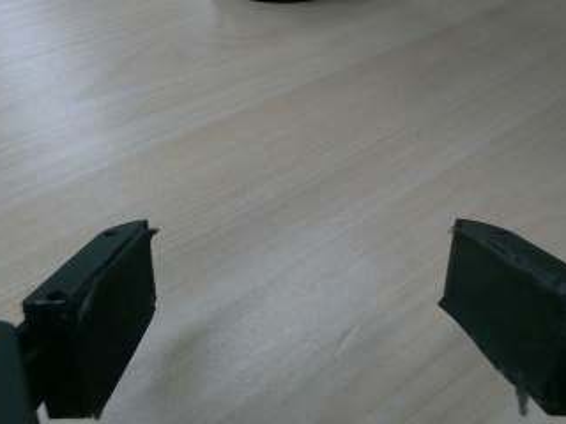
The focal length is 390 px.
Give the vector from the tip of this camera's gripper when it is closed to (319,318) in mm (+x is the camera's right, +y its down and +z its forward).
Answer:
(5, 26, 8)

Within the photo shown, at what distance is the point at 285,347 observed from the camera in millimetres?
116

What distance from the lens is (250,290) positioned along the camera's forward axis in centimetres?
12.7

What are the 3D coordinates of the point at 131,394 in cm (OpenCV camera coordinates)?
(-4.2, 5.1, 10.5)

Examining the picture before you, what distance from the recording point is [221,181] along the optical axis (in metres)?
0.156

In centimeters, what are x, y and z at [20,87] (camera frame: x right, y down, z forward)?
(-13.1, -6.2, 18.6)

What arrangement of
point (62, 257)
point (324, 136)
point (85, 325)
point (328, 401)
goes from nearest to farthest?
1. point (85, 325)
2. point (328, 401)
3. point (62, 257)
4. point (324, 136)

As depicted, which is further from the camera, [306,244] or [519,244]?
[306,244]

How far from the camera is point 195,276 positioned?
0.129 meters

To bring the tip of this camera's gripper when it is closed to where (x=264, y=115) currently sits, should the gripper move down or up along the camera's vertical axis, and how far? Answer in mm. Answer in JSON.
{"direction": "up", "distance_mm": 53}

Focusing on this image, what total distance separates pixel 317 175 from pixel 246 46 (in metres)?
0.105

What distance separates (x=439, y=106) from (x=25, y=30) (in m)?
0.237

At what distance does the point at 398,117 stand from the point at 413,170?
35 millimetres

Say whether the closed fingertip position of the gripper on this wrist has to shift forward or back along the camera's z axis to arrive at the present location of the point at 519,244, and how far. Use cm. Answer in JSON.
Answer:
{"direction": "back", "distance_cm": 3.4}

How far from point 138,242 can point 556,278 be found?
81 millimetres

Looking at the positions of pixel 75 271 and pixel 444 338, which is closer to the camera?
pixel 75 271

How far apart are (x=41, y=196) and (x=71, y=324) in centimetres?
10.6

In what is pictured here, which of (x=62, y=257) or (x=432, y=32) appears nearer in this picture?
(x=62, y=257)

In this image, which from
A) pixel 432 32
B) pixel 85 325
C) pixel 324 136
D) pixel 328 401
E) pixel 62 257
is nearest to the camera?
pixel 85 325

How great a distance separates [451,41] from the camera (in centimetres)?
23.4

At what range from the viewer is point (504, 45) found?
0.234 m

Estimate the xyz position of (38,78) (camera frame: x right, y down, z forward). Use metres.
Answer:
(-0.126, -0.069, 0.192)

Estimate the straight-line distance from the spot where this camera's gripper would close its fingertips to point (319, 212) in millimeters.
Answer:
36

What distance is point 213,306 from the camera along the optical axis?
0.123m

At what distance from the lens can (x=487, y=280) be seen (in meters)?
0.081

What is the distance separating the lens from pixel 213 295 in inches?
4.91

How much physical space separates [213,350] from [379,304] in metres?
0.055
